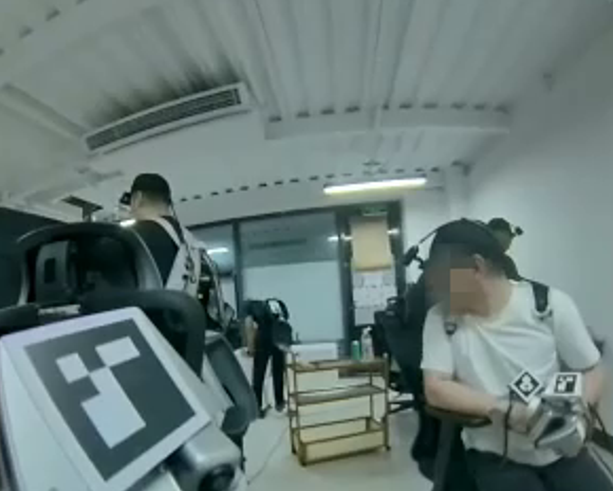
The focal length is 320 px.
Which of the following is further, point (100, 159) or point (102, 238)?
point (100, 159)

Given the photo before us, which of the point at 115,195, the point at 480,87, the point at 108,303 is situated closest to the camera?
the point at 108,303

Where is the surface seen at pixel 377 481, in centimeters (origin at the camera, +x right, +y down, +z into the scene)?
(46.4, 137.2, 152.8)

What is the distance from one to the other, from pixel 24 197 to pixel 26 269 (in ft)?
11.91

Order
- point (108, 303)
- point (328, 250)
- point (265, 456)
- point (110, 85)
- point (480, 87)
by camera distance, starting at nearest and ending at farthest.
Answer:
1. point (108, 303)
2. point (265, 456)
3. point (110, 85)
4. point (480, 87)
5. point (328, 250)

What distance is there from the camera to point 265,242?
499.7 cm

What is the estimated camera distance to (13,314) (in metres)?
0.50

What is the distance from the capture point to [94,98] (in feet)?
7.99

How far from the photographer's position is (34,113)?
2227mm

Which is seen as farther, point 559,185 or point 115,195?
point 115,195

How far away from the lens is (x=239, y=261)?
16.281ft

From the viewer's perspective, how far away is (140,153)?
2.88 meters

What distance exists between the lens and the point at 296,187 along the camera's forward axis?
16.306 ft

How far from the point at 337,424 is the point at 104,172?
3.41m

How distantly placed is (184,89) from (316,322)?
346.4 centimetres

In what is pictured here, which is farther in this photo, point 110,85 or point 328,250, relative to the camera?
point 328,250

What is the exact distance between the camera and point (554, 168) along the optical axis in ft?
8.22

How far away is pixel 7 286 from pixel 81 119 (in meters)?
2.06

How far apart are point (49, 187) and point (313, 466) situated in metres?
3.87

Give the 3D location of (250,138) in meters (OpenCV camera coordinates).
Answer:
(-0.508, -1.016, 3.073)

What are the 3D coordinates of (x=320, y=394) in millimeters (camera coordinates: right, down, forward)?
(109, 1027, 2047)

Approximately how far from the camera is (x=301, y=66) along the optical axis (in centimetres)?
265.6

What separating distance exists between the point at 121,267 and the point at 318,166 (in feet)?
13.30
